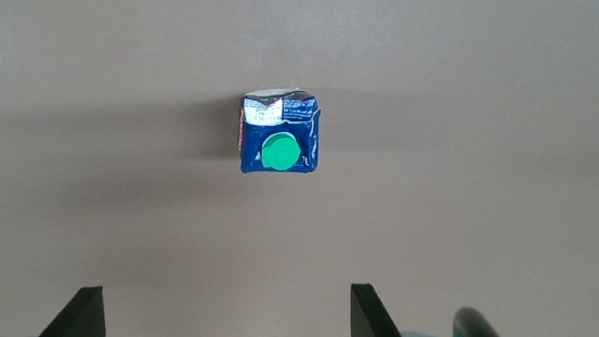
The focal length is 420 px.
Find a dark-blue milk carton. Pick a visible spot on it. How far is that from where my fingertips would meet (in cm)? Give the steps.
Where the fingertips would meet: pixel (227, 292), depth ~ 16.4 cm
Dark-blue milk carton: pixel (280, 118), depth ~ 36.3 cm
Ahead = object depth - fingertip depth = 36.3 - 16.4 = 19.9 cm
Right of the fingertips ~ 3.2 cm
Down from the fingertips ~ -7.8 cm
Distance = sqrt(ahead**2 + right**2 + down**2) = sqrt(19.9**2 + 3.2**2 + (-7.8)**2) = 21.6 cm
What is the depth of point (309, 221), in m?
0.592
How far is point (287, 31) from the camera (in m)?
0.542
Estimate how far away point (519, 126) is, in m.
0.568
